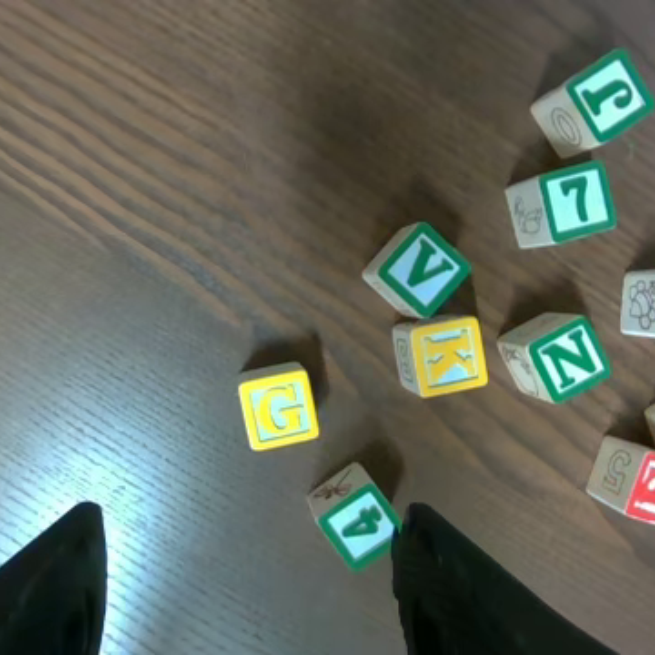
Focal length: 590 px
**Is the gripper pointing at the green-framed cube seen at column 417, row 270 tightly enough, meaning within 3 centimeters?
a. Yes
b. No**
b.

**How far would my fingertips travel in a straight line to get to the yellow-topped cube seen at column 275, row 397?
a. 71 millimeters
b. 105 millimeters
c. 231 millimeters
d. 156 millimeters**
d.

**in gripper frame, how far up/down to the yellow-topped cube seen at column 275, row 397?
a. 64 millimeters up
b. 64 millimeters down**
b.

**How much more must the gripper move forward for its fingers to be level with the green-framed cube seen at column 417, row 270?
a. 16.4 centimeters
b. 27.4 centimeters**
a.

